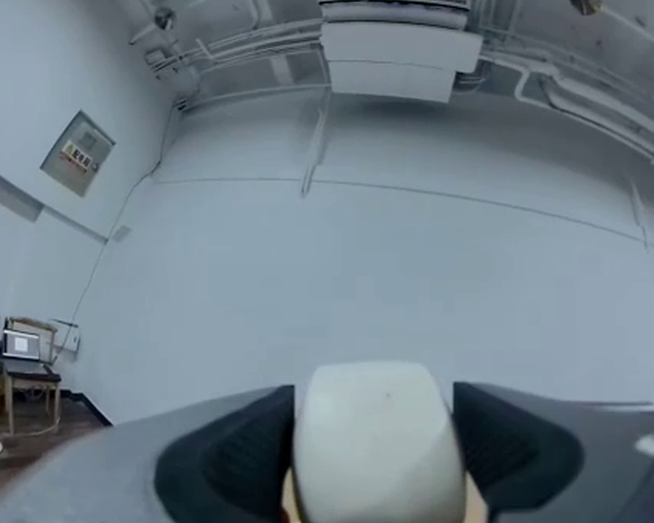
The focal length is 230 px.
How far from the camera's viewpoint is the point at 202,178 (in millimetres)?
1663

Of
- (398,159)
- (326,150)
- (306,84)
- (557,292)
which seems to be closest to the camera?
(557,292)

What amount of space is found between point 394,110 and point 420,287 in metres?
1.36

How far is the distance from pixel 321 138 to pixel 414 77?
2.392ft

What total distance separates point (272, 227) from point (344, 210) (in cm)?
42.8

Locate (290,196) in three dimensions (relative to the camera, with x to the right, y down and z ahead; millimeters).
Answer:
(-223, -393, 1398)

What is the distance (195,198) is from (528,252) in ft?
7.08

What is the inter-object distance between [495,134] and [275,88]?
5.637 feet

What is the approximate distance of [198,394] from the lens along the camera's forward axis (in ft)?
3.60

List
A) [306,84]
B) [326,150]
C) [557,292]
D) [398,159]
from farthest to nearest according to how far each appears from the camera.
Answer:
[306,84], [326,150], [398,159], [557,292]

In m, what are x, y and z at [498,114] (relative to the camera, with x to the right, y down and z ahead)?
(1.272, -1.162, 1.332)

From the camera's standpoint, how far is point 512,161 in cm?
117.3

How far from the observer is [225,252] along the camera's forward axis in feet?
4.46

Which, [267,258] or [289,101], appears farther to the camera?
[289,101]

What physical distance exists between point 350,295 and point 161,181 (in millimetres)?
1918

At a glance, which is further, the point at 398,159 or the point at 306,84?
the point at 306,84

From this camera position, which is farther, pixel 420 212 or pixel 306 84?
pixel 306 84

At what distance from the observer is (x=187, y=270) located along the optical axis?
138.4cm

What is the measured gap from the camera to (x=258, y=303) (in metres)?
1.20

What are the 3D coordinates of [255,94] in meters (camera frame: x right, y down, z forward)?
(-0.642, -1.413, 1.753)

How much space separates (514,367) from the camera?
0.79 metres

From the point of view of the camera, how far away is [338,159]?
4.759 feet

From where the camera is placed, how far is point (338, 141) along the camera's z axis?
4.974 feet
